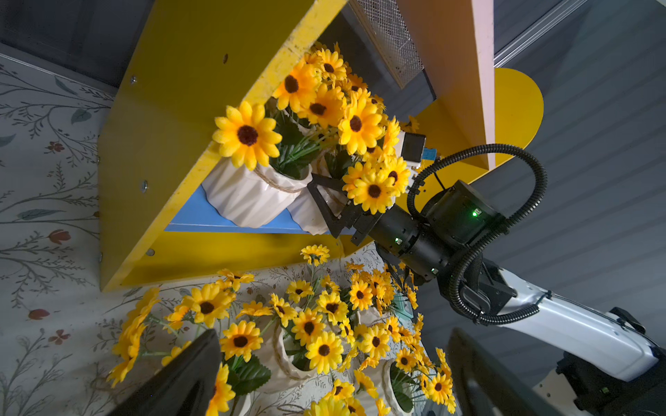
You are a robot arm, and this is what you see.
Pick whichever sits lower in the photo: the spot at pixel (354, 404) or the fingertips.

the spot at pixel (354, 404)

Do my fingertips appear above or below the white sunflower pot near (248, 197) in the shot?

below

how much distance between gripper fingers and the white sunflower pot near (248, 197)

15.9 cm

